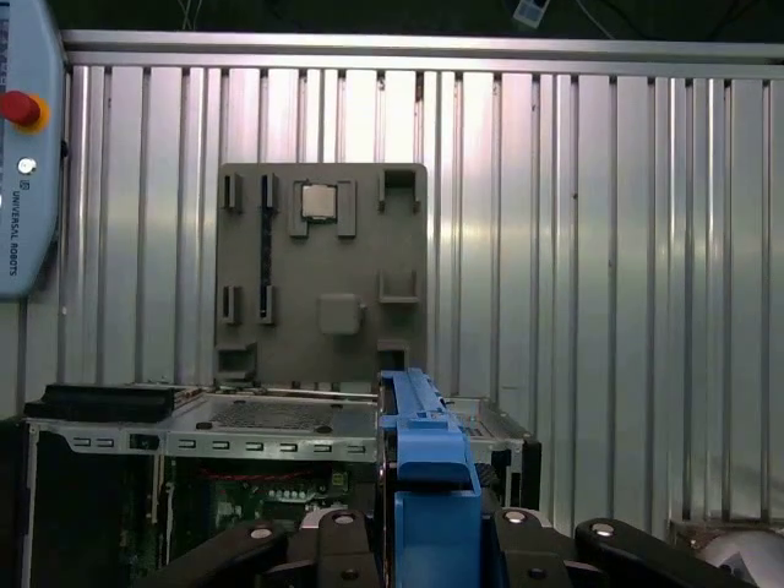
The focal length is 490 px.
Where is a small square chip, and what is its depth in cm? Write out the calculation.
Location: (320, 199)
Endpoints: (301, 202), (336, 202)
Size in the image = 336 − 301 = 35 px
Physical size ≈ 3.3 cm
Distance from the camera = focal length × physical size ÷ size in the image = 490 × 3.3 ÷ 35 = 46.2 cm
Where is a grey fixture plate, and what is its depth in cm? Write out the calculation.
Location: (368, 252)
Endpoints: (320, 164), (320, 384)
Size in the image = 384 − 164 = 220 px
Physical size ≈ 21.8 cm
Distance from the camera = focal length × physical size ÷ size in the image = 490 × 21.8 ÷ 220 = 48.6 cm
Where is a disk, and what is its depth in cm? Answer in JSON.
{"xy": [423, 472], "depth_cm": 12.2}
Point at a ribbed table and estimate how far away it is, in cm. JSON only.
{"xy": [613, 245], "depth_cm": 49.8}
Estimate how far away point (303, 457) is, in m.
0.315
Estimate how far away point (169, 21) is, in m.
1.341
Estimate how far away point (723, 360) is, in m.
0.494
